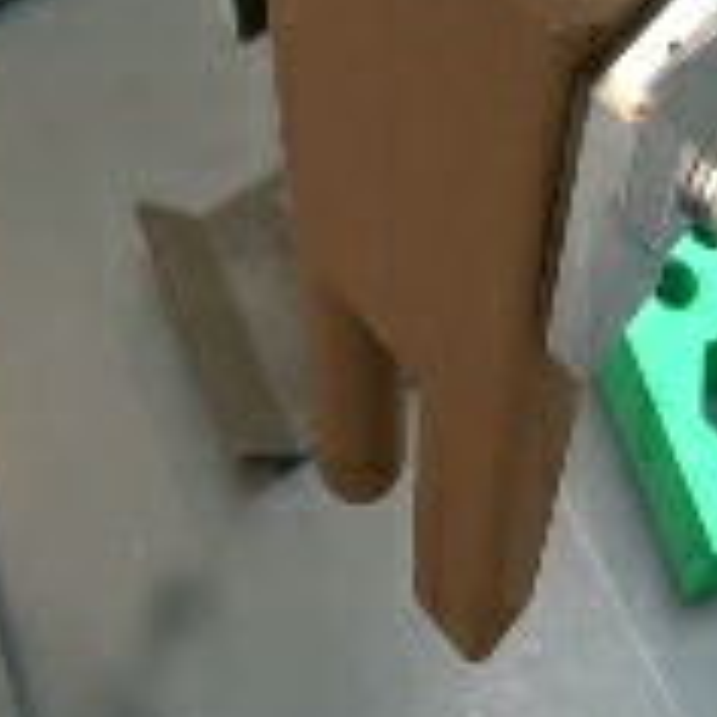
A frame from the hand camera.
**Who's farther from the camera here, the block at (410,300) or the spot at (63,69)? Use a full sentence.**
Looking at the block at (410,300) and the spot at (63,69), the one further back is the spot at (63,69).

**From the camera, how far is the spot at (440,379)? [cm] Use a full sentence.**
Seen from the camera, the spot at (440,379) lies at a depth of 16.7 cm.

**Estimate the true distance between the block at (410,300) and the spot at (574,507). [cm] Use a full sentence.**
The Euclidean distance from the block at (410,300) to the spot at (574,507) measures 30.7 cm.

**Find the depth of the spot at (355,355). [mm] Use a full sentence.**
The spot at (355,355) is at a depth of 203 mm.

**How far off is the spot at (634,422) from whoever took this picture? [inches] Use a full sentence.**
In camera coordinates, the spot at (634,422) has a depth of 17.1 in.

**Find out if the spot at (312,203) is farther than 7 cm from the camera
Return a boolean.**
true

